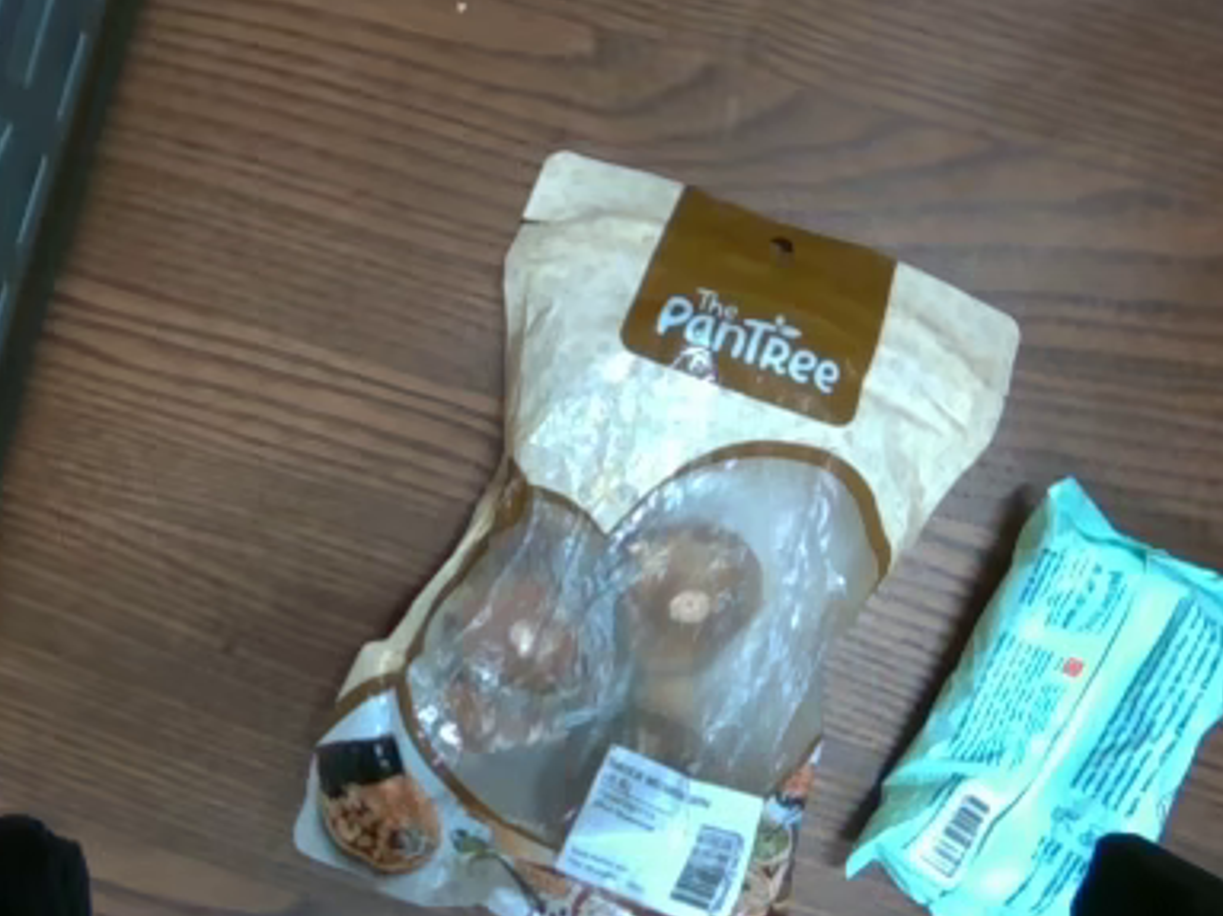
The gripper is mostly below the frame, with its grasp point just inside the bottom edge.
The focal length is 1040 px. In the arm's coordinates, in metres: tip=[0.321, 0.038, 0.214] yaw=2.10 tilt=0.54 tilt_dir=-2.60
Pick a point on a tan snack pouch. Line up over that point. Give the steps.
Tan snack pouch: pixel (560, 764)
Spot straight below the gripper: (565, 693)
Gap right in the picture ≈ -0.002 m
Gap up in the picture ≈ -0.019 m
Picture right, in the arm's axes = (cos(yaw), sin(yaw)) = (cos(2.10), sin(2.10)) = (-0.505, 0.863)
Picture up, in the arm's axes = (-sin(yaw), cos(yaw)) = (-0.863, -0.505)
Move = gap right · picture right + gap up · picture up = -0.002 · (-0.505, 0.863) + (-0.019) · (-0.863, -0.505) = (0.017, 0.008) m
New position = tip + move = (0.321, 0.038) + (0.017, 0.008) = (0.338, 0.046) m
Distance to move = √(0.017² + 0.008²) = 0.019 m
Lined up already (within 0.02 m)? 0.019 < 0.02, so yes
